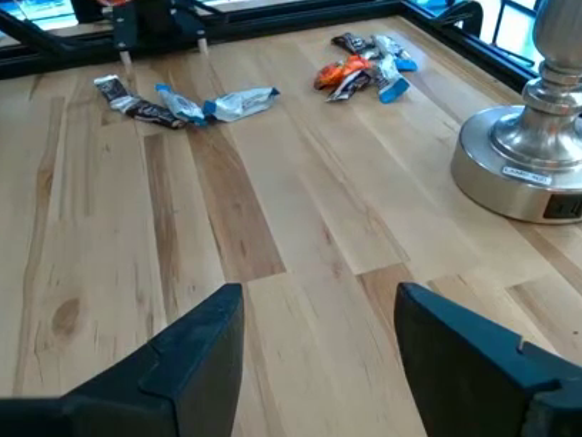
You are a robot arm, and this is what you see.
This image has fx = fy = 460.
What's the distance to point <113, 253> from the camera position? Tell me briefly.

Roughly 35.3 cm.

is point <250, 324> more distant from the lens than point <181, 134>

no

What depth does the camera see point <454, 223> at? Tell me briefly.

36.4 cm.

